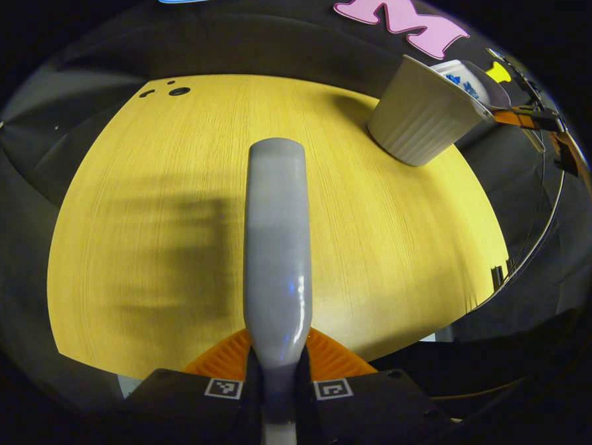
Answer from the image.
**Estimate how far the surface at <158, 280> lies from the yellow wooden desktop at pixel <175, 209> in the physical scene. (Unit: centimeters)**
9.8cm

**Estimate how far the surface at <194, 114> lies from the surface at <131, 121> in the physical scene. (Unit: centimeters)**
13.7cm

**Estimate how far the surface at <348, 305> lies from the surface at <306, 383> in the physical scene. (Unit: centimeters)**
17.2cm

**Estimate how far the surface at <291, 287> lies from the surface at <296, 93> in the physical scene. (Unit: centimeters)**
47.8cm

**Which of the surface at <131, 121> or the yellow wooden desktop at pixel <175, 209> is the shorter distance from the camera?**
Looks like the yellow wooden desktop at pixel <175, 209>.

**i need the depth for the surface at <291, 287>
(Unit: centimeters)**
I'd say 9.9cm.

